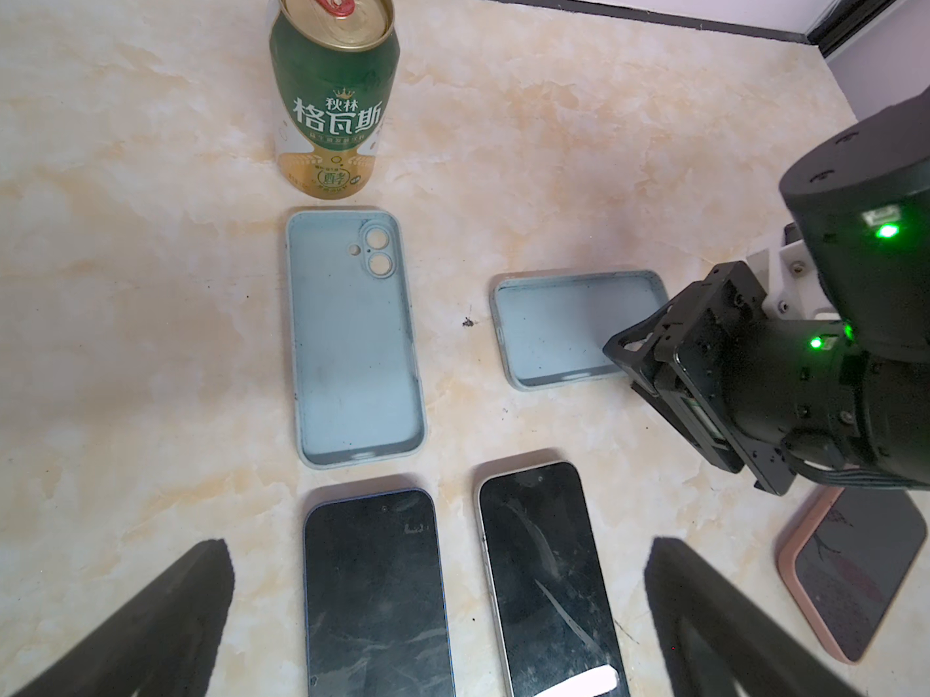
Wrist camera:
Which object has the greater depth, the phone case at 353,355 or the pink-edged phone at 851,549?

pink-edged phone

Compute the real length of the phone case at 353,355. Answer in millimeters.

151

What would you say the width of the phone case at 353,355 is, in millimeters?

74

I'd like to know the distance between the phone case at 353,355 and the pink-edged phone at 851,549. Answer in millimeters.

379

